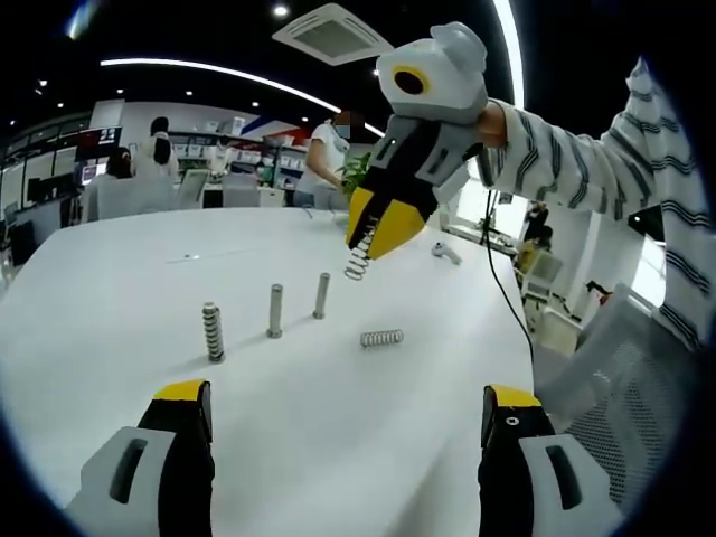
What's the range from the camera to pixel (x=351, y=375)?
Approx. 21.6 cm.
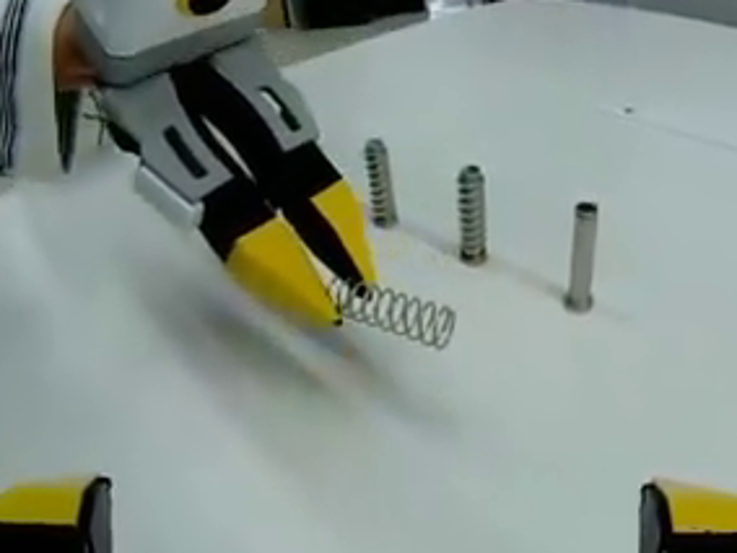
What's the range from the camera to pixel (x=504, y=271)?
Approx. 31.0 cm.
